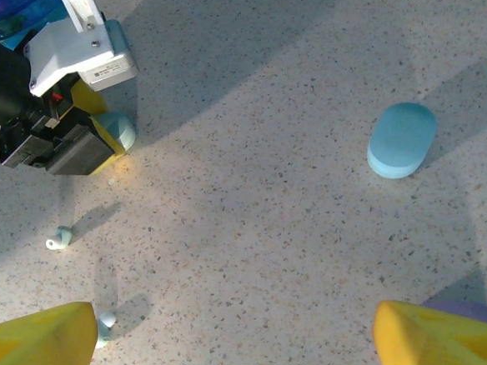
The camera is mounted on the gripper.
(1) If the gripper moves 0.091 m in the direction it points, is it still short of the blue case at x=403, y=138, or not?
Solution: Yes
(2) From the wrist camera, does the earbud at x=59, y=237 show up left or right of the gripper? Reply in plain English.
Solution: The earbud at x=59, y=237 lies to the gripper's left.
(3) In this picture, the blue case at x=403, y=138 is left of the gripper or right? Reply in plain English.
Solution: Measured against the claw, the blue case at x=403, y=138 lies right.
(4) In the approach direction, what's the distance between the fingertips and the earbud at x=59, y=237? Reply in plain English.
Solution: The gripper's remaining advance to be level with the earbud at x=59, y=237 is 17.8 cm.
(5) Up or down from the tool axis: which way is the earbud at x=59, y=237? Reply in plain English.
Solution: For pointing at the earbud at x=59, y=237, the required vertical shift in the gripper's own frame is down.
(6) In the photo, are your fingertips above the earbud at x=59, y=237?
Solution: No.
